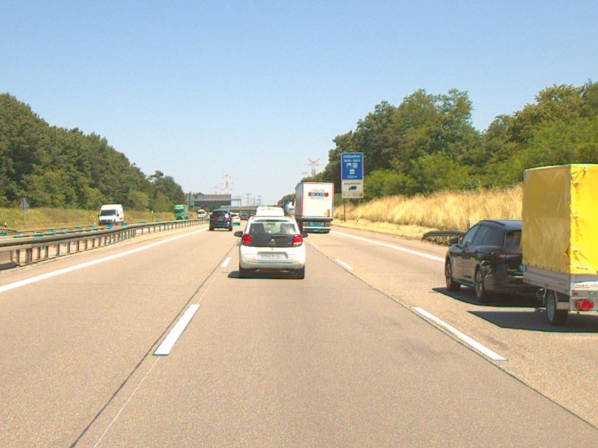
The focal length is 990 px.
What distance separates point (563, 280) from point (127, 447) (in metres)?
8.99

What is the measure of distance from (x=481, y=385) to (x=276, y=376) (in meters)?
1.93

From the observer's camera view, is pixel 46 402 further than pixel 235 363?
No

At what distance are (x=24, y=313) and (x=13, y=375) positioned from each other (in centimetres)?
599

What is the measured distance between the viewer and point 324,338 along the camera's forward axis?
40.9ft

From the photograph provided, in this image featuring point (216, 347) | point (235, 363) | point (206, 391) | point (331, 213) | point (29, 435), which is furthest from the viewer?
point (331, 213)

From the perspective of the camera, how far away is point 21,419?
23.9 feet

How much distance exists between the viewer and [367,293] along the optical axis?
65.4ft

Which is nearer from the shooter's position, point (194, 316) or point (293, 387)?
point (293, 387)

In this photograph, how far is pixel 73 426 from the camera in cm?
713

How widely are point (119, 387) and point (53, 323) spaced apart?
5.28 meters

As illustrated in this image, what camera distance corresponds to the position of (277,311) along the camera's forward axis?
15.8m

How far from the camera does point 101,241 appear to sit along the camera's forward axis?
145ft

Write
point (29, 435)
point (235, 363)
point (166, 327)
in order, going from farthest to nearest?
point (166, 327) → point (235, 363) → point (29, 435)

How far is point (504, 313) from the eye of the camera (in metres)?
16.0

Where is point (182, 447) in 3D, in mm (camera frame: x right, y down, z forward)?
(-760, 1391, 6453)

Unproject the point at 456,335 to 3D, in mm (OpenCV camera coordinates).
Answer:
(2097, 1417, 13260)

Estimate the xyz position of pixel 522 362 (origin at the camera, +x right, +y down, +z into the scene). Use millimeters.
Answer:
(2432, 1434, 10828)

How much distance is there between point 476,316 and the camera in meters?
15.4

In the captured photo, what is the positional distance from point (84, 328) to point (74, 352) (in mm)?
2343

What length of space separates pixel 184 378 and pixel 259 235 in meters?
13.4

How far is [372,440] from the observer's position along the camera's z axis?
6.80 meters

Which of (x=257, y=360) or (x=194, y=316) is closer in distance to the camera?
(x=257, y=360)
